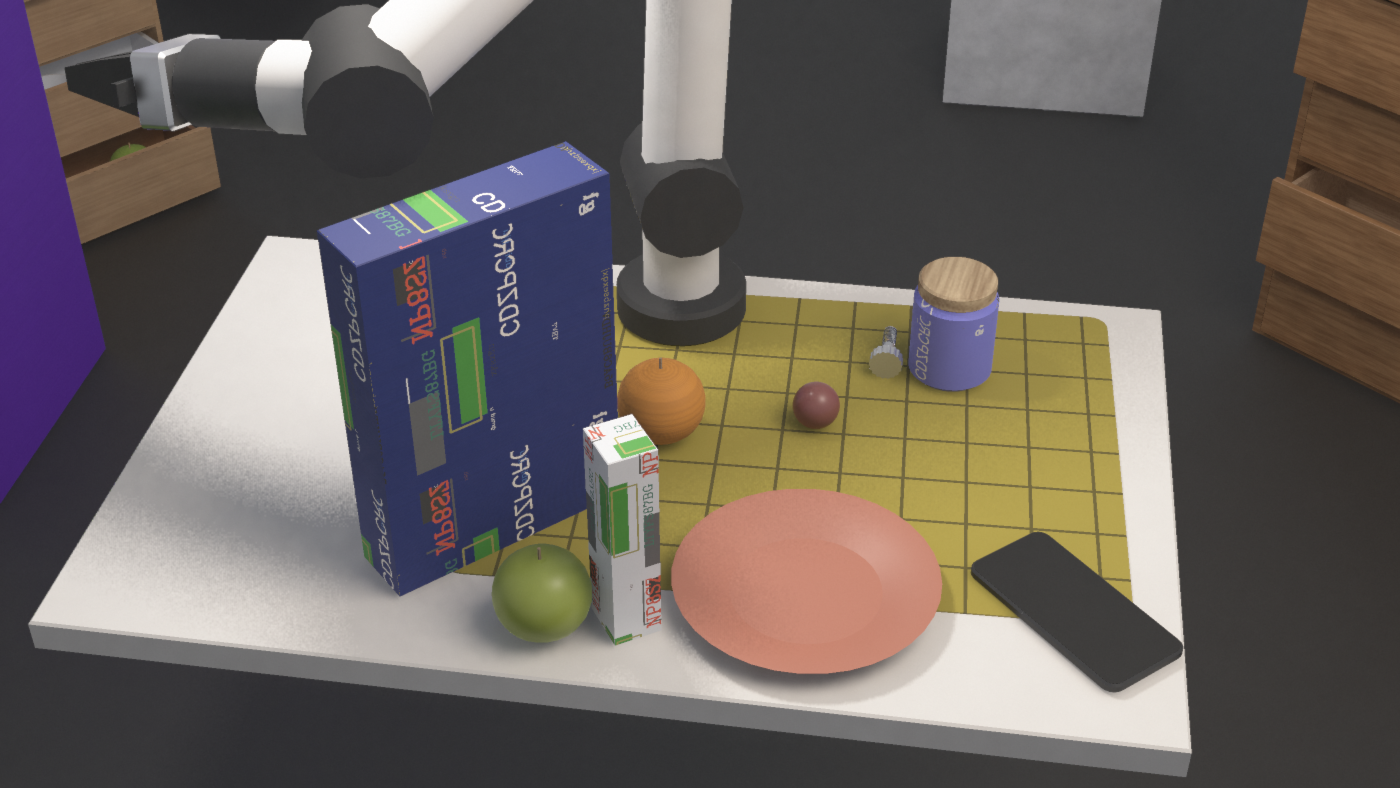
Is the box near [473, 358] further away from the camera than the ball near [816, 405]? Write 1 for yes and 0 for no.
0

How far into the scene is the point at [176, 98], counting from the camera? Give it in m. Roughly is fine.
1.4

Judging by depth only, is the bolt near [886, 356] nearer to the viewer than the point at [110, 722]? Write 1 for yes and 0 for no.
1

